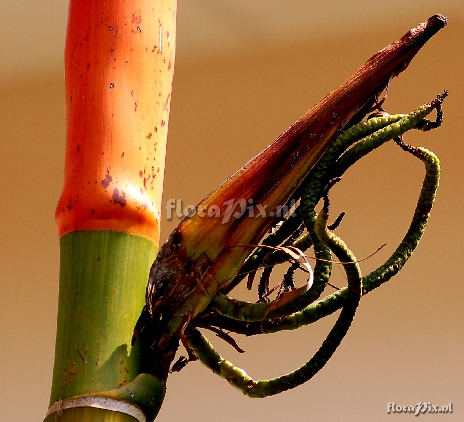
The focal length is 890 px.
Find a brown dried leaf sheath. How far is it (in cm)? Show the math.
Location: (267, 186)
Opposite edges: (151, 311), (436, 15)
Size in the image = sqrt((436 - 151)**2 + (311 - 15)**2) = 411 px
Physical size ~ 21.0 cm
Distance from the camera = focal length * physical size / size in the image = 890 * 21.0 / 411 = 45.5 cm
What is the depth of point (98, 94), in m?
0.476
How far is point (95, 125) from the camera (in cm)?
47.3
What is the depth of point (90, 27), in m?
0.488
